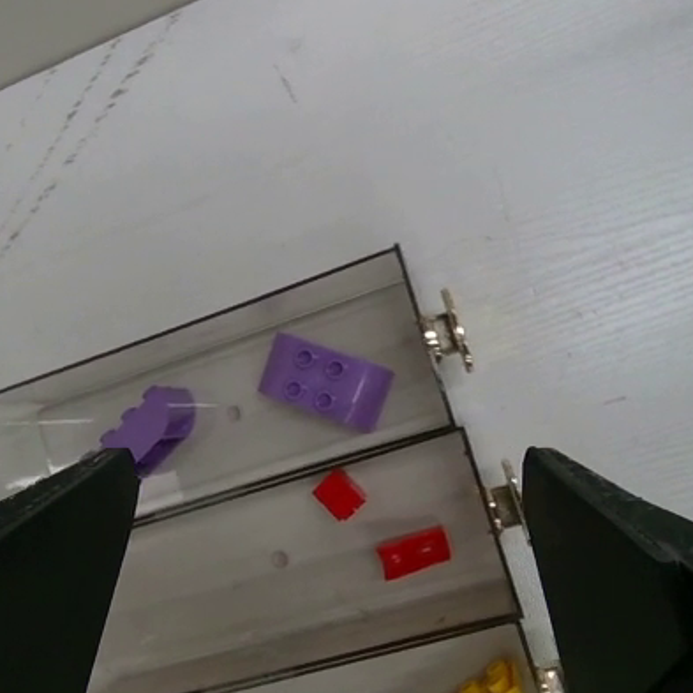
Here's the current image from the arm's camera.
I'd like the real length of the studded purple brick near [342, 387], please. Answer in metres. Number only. 0.061
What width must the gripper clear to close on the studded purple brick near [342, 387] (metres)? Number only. 0.031
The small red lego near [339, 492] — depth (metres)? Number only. 0.331
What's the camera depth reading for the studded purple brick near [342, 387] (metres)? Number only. 0.327
